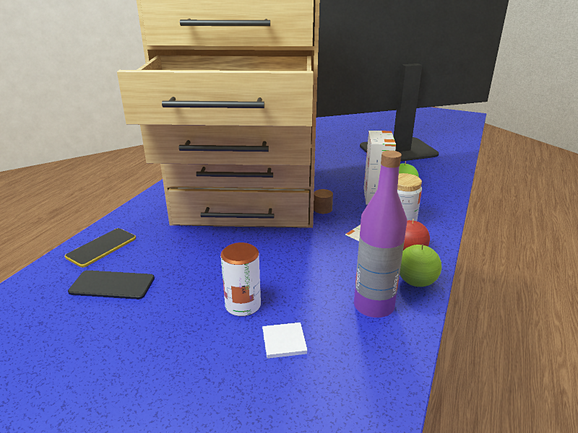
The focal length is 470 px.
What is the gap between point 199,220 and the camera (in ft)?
3.628

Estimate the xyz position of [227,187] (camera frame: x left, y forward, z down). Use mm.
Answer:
(142, 1073, -67)

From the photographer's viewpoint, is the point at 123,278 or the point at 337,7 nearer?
the point at 123,278

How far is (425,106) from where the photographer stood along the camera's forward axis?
149.1 cm

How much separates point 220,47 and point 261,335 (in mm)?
557

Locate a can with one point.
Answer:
(241, 278)

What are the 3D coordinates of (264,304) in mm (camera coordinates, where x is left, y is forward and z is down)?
(47, 878, 164)

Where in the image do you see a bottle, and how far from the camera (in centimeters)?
(381, 243), 76.8 centimeters

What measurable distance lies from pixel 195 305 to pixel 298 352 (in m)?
0.227

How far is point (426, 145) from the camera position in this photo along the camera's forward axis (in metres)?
1.562

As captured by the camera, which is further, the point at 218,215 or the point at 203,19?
the point at 218,215

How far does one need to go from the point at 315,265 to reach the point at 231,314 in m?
0.221

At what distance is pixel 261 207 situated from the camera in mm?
1083

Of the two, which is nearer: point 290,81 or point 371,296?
point 290,81

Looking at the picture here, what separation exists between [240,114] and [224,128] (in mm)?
91

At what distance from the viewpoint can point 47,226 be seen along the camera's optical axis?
2629mm

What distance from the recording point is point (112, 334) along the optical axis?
80.9 cm

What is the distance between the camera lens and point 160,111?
0.800m

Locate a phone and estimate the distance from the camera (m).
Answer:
(112, 284), 0.916 m

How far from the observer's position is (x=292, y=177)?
3.418 ft
